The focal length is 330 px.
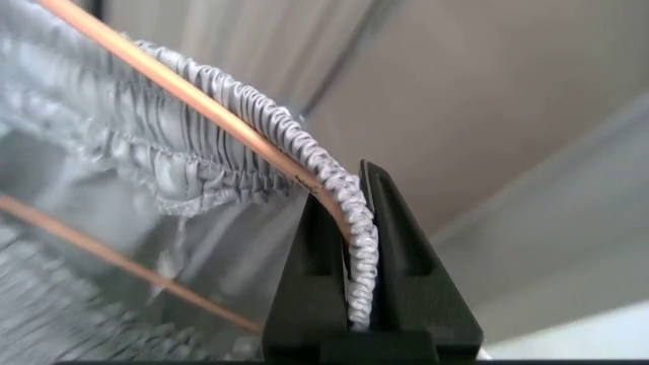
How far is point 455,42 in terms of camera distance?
1097 mm

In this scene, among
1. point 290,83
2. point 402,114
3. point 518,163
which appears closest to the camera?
point 518,163

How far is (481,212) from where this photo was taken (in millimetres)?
1096

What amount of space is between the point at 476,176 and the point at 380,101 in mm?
479

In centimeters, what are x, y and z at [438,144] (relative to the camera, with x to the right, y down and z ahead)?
(41.8, -13.7, 116.5)

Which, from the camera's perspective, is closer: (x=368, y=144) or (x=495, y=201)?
(x=495, y=201)

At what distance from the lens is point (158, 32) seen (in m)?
1.211

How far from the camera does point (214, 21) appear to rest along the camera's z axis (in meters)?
1.239

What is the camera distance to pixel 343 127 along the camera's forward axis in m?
1.476

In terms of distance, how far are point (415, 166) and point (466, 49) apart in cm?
43.2

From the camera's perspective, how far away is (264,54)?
4.788ft

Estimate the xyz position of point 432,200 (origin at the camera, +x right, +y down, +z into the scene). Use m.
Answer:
(0.405, 0.063, 1.193)

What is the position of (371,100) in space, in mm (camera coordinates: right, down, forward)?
(210, -340, 1360)

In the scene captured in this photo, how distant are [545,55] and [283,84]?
1.138 m

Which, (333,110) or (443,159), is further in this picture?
(333,110)

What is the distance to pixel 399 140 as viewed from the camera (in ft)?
4.195

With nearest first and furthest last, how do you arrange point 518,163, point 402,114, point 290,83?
point 518,163 → point 402,114 → point 290,83

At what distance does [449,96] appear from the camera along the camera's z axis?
1.125 meters

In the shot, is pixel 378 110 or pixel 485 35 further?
pixel 378 110

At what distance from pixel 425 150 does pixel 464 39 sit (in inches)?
15.37

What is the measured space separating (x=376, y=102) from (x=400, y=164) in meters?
0.275

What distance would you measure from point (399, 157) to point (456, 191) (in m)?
0.259

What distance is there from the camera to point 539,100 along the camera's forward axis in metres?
0.936
